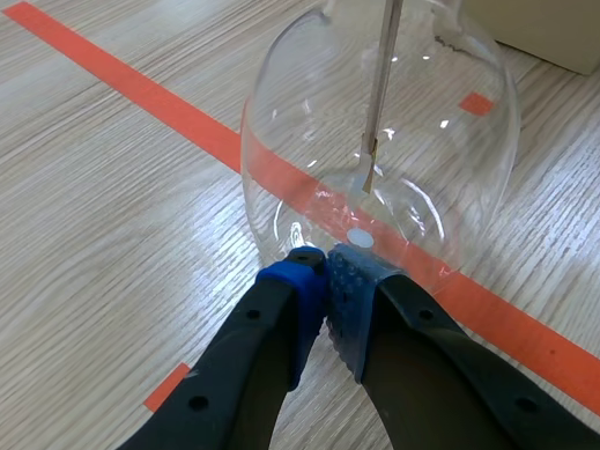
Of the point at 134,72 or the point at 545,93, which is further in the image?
the point at 134,72

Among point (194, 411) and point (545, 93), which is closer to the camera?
point (194, 411)

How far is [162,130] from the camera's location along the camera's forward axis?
250 millimetres

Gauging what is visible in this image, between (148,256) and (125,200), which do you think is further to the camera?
(125,200)

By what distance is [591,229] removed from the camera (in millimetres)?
199

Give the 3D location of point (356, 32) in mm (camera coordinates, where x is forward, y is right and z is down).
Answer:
(117, 14, -48)

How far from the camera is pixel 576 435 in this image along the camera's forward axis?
7.1cm

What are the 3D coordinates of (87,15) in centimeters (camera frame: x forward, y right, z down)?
(33.0, -15.4, -15.1)

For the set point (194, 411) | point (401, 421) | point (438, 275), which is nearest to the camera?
point (194, 411)

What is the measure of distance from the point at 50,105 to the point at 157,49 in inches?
3.04

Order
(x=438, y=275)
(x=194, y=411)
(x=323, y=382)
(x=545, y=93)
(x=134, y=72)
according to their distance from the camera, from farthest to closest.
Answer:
(x=134, y=72)
(x=545, y=93)
(x=438, y=275)
(x=323, y=382)
(x=194, y=411)

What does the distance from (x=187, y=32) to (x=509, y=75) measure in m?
0.205

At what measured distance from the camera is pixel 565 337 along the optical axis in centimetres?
16.9

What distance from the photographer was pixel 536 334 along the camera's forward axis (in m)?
0.170

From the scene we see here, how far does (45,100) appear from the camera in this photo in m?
0.271

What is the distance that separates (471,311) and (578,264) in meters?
0.053

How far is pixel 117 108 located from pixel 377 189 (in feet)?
0.523

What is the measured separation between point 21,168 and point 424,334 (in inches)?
9.04

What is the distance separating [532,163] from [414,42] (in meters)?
0.141

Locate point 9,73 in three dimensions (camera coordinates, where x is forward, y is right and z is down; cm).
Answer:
(29.0, -18.7, -9.8)

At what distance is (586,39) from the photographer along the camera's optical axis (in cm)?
25.4

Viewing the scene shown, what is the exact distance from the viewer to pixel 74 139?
0.815 ft

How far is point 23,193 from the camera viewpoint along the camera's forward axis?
226 millimetres
